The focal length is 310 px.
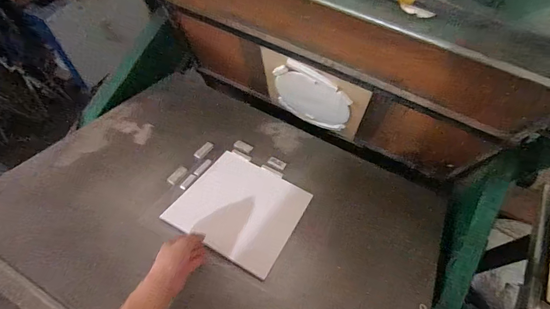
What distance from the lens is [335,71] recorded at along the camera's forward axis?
0.777 metres

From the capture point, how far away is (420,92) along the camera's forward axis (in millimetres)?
706

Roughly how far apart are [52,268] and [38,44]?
4.561ft

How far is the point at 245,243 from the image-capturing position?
2.168ft

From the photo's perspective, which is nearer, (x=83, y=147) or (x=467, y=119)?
(x=467, y=119)

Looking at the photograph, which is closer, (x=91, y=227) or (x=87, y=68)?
(x=91, y=227)

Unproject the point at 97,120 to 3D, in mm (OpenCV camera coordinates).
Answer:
(-503, -97, 879)

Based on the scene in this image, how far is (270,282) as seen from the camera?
2.022 ft

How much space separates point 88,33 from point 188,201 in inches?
57.24

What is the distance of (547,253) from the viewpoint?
74.1cm

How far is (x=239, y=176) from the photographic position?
2.592 ft

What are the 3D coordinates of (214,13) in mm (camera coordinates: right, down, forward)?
(-155, -360, 799)

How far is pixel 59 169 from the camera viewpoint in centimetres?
73.7

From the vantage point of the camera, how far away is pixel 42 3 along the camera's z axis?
58.28 inches

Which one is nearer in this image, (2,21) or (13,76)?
(2,21)

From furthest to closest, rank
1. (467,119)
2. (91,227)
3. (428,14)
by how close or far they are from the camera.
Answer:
(91,227)
(467,119)
(428,14)

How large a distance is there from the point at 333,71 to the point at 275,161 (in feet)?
0.913

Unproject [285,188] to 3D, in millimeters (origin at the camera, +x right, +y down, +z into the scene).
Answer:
(28, 87, 783)

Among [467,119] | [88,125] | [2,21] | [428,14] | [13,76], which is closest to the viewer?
[428,14]

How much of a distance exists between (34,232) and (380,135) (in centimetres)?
94.5

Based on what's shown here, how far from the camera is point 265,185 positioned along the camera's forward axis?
782mm

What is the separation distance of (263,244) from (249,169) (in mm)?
216

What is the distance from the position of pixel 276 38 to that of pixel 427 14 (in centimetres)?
36.0
